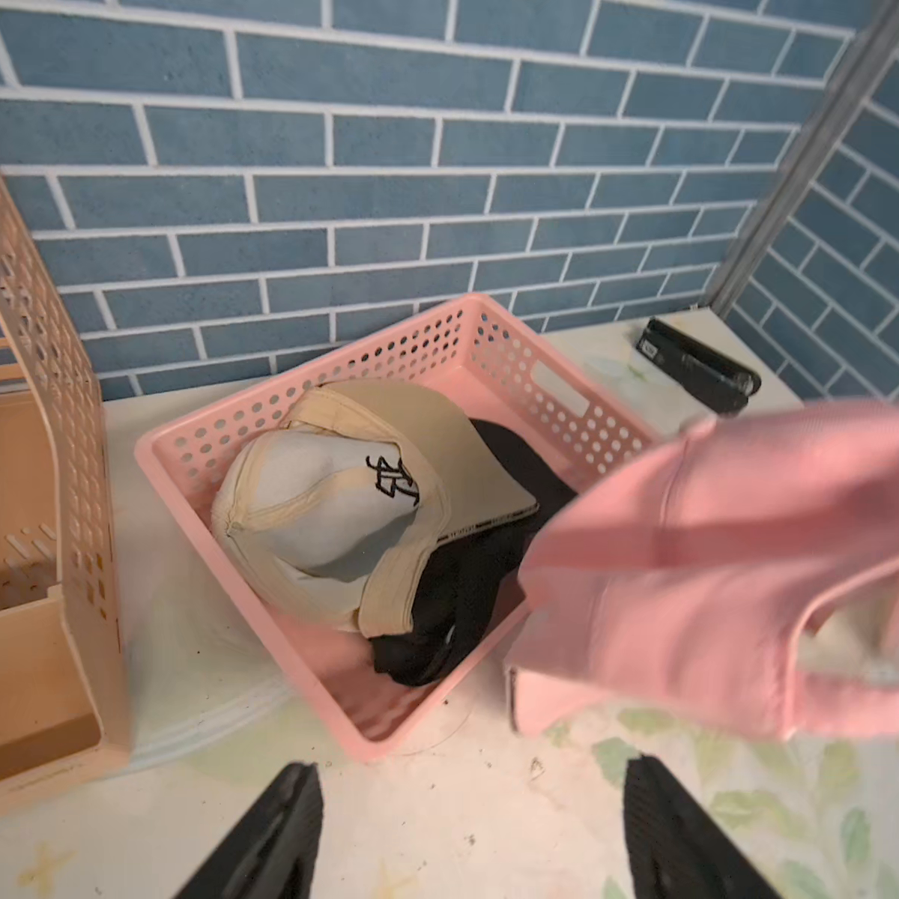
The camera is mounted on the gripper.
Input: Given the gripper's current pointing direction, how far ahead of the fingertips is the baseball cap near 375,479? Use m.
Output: 0.278
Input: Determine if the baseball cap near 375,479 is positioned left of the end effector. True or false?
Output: true
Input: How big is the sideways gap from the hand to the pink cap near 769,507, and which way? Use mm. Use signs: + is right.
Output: +114
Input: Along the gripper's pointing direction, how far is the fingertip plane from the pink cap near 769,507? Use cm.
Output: 10.5
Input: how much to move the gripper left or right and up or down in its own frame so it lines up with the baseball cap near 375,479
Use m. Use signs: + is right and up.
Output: (-0.072, -0.082)
